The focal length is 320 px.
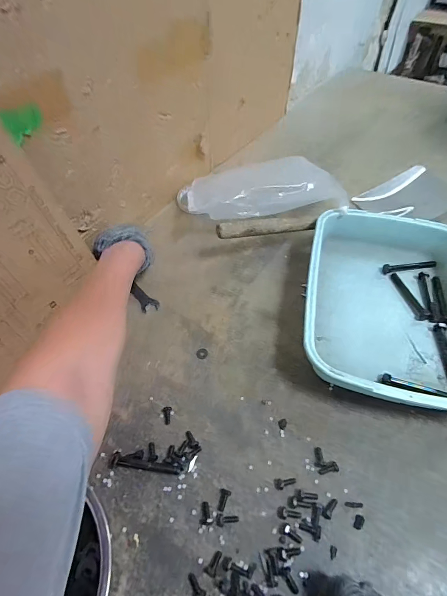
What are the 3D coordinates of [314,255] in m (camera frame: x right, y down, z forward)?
(0.134, -0.062, 0.471)

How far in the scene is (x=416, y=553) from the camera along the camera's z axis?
305mm

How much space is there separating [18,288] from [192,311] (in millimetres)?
228

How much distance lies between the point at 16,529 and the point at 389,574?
1.058 ft

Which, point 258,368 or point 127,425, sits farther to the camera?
point 258,368

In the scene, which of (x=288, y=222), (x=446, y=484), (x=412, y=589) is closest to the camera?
(x=412, y=589)

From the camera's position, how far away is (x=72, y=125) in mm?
430

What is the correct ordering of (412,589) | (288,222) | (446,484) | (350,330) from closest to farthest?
(412,589), (446,484), (350,330), (288,222)

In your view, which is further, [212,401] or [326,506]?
[212,401]

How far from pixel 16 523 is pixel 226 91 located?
0.761 m

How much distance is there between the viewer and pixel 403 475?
34.6cm

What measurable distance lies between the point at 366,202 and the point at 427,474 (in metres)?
0.509

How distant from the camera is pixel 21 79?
361 mm

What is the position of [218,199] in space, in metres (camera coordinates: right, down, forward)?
(-0.009, -0.182, 0.586)

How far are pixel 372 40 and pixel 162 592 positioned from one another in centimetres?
193.6

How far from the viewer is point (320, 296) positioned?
0.496m

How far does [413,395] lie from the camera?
1.122ft

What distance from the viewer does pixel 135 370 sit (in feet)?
1.399

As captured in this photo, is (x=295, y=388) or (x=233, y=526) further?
(x=295, y=388)

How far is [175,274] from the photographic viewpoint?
0.533 meters

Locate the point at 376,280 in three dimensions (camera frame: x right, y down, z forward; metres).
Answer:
(0.250, -0.028, 0.519)

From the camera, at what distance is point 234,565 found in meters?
0.299

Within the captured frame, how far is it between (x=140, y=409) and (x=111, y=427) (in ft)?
0.124
